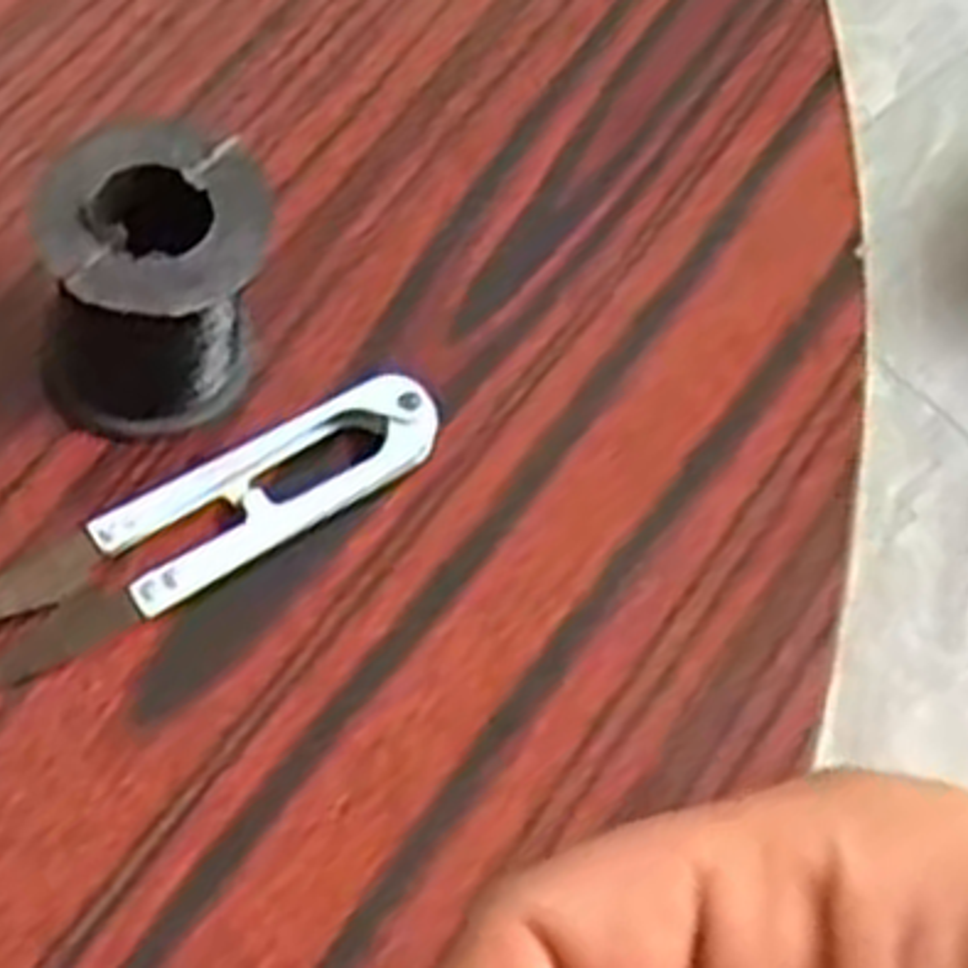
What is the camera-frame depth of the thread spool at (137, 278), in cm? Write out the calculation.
Edge pixels: (147, 119), (147, 439)
Real size across the line of sight ≈ 6.1 cm
Apparent size = 439 - 119 = 320 px
Focal length ≈ 1840 px
Depth = focal length × real size / apparent size = 1840 × 6.1 / 320 = 35.1 cm
